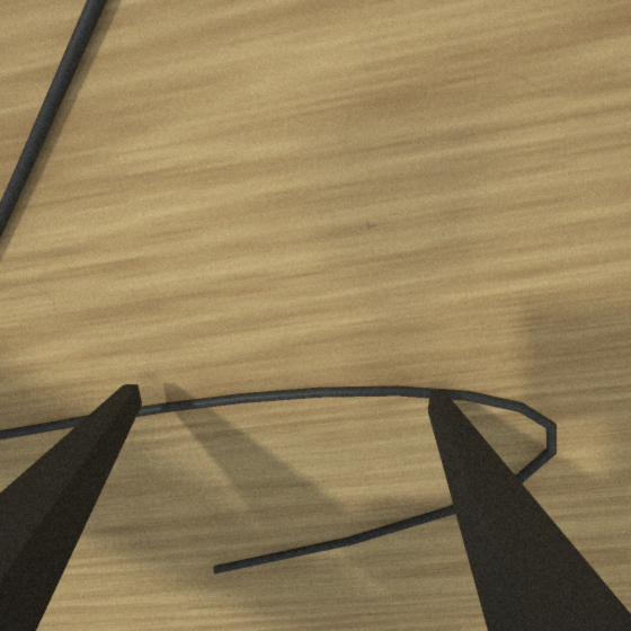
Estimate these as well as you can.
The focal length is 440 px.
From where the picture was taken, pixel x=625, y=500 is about 7.4 inches away.
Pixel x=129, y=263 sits 5.6 inches from the camera.
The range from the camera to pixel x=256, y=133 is 4.8 inches.
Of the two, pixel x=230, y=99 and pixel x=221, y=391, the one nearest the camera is pixel x=230, y=99.
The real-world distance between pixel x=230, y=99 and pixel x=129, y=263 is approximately 2.4 inches.
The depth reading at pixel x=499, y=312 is 5.8 inches.
